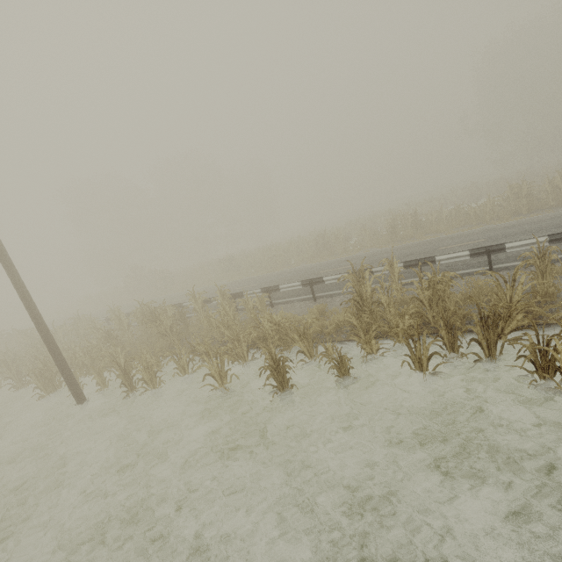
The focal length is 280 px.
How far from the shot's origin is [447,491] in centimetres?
409

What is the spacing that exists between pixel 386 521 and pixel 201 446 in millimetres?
4217

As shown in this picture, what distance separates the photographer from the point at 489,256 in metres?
8.76

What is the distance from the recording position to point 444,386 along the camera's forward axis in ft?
20.0

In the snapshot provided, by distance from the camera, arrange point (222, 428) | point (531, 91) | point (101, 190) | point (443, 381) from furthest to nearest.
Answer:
point (101, 190) > point (531, 91) > point (222, 428) > point (443, 381)

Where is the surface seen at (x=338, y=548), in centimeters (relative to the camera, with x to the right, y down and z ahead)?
(78, 362, 380)

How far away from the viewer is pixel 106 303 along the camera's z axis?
34469 mm

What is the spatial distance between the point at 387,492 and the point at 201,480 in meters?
3.51

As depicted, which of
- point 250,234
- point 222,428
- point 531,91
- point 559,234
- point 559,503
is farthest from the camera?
point 250,234

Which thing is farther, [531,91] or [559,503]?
[531,91]

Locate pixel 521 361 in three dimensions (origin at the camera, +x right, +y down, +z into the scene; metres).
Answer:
(5.15, 1.72, 6.03)

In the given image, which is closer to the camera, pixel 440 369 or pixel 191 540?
pixel 191 540

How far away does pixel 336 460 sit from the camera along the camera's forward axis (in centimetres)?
511

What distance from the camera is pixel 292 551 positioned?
155 inches

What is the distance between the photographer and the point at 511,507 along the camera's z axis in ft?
12.1

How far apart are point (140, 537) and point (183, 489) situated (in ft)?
3.00

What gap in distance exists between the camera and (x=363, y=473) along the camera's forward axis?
4.72m

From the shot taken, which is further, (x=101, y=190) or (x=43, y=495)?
(x=101, y=190)

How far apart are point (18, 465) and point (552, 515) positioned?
11583 millimetres

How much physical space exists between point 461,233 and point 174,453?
16.3 meters

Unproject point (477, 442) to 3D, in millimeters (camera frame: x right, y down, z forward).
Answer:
(3260, 2677, 4668)

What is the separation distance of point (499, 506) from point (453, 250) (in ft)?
34.0
